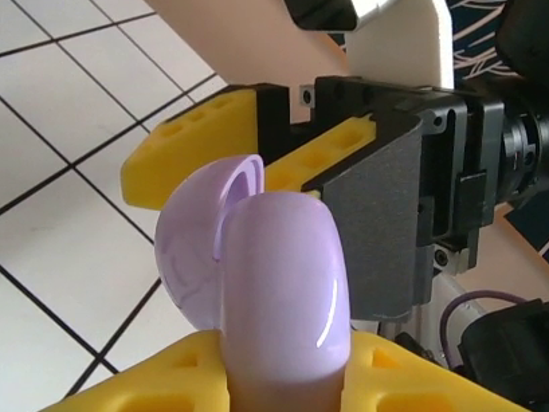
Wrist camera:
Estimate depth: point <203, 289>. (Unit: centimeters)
about 10.2 cm
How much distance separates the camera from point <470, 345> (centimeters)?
about 41.1 cm
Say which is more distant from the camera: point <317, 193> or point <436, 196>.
point <436, 196>
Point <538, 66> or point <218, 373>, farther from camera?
point <538, 66>
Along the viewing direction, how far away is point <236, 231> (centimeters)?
about 8.5 cm
